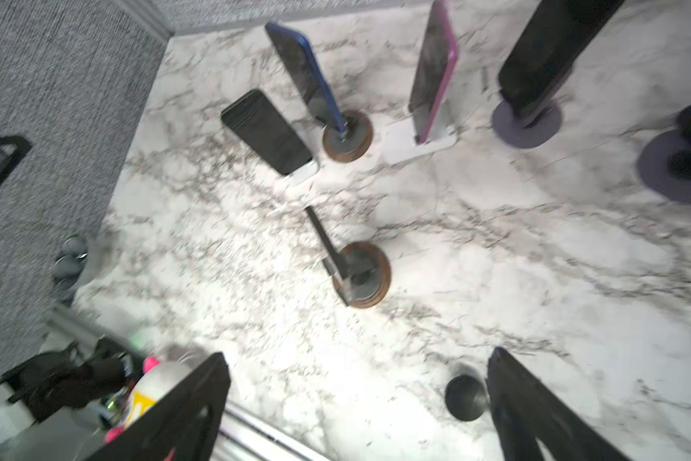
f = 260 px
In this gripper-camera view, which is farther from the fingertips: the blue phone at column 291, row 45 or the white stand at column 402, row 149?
white stand

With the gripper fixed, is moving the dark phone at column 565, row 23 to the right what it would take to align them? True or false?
False.

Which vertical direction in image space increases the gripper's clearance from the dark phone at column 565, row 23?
down

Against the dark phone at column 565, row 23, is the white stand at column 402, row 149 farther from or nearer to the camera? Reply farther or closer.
farther

